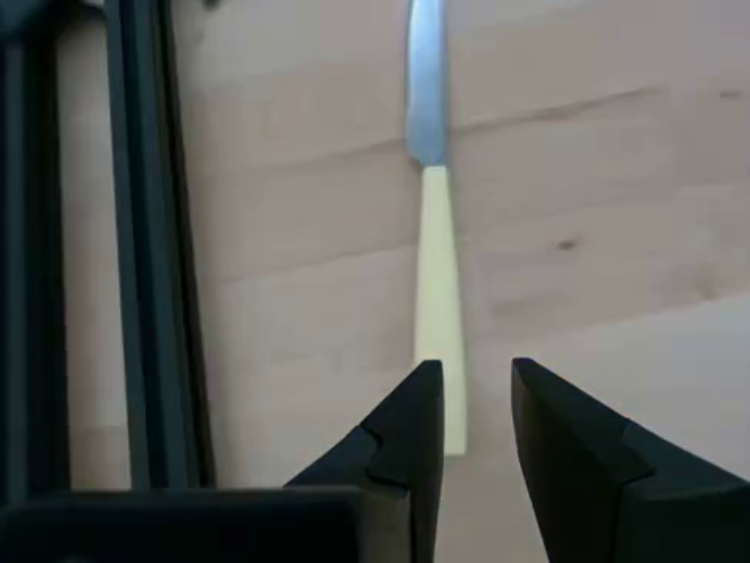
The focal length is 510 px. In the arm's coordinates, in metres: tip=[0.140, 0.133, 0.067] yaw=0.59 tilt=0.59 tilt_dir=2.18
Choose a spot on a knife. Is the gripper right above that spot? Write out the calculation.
Knife: at (439, 297)
Going straight down, the gripper lands at: (454, 391)
Gap right in the image: about -0.005 m
Gap up in the image: about 0.036 m
Image right, in the arm's axes = (cos(yaw), sin(yaw)) = (cos(0.59), sin(0.59)) = (0.831, 0.556)
Image up, in the arm's axes = (-sin(yaw), cos(yaw)) = (-0.556, 0.831)
Move = gap right * image right + gap up * image up = -0.005 * (0.831, 0.556) + 0.036 * (-0.556, 0.831) = (-0.024, 0.027) m
New position = tip + move = (0.140, 0.133) + (-0.024, 0.027) = (0.116, 0.160) m
Distance to move = sqrt((-0.024)^2 + 0.027^2) = 0.036 m
Lined up (within 0.02 m)? 0.036 >= 0.02, so no
